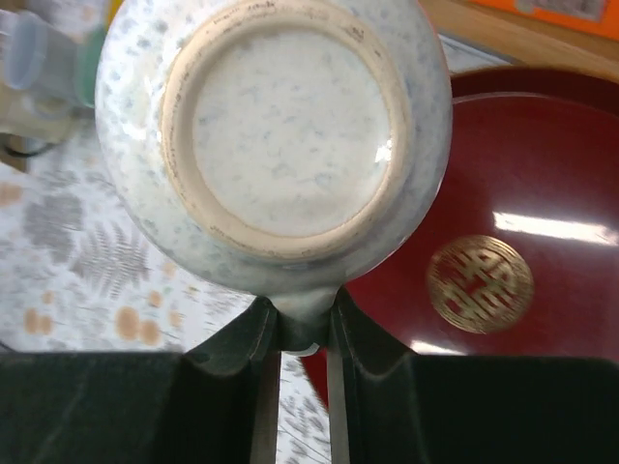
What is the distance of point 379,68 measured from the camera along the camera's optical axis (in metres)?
0.076

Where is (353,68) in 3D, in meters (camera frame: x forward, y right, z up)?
(0.077, 0.009, 0.034)

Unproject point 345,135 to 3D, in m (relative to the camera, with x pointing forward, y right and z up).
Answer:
(0.081, 0.008, 0.021)

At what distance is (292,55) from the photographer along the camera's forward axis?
75 mm

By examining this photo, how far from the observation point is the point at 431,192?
9.6 centimetres

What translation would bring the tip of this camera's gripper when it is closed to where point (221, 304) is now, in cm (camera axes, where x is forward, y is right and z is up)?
(24.2, -9.0, -5.2)

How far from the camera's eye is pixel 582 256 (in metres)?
0.247

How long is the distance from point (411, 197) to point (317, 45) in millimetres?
40

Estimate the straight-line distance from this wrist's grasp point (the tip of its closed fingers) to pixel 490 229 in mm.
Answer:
184

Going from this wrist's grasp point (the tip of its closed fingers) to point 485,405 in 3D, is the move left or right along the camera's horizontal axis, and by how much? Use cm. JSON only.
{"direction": "right", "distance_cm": 1.6}

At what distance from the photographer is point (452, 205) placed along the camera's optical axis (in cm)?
28.7

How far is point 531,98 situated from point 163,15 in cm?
26.5

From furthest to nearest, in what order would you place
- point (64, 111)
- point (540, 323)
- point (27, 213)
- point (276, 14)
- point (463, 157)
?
point (27, 213)
point (64, 111)
point (463, 157)
point (540, 323)
point (276, 14)

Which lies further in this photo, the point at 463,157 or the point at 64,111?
the point at 64,111

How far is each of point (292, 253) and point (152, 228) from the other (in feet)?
0.115

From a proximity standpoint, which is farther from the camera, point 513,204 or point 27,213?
point 27,213

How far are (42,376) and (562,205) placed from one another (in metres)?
0.296

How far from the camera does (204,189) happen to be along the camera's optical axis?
82mm

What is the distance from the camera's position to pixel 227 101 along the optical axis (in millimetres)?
77

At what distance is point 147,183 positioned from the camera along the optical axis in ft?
0.281

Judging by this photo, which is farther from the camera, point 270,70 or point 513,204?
point 513,204

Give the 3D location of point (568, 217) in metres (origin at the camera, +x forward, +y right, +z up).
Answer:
(0.252, 0.173, 0.013)

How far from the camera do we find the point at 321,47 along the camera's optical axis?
75mm

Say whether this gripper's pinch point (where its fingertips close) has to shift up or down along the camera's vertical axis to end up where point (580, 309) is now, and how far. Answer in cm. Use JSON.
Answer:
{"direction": "down", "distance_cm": 2.9}

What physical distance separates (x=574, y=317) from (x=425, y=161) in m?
0.227

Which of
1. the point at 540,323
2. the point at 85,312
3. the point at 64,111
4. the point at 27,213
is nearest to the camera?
the point at 540,323

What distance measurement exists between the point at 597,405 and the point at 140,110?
0.087 meters
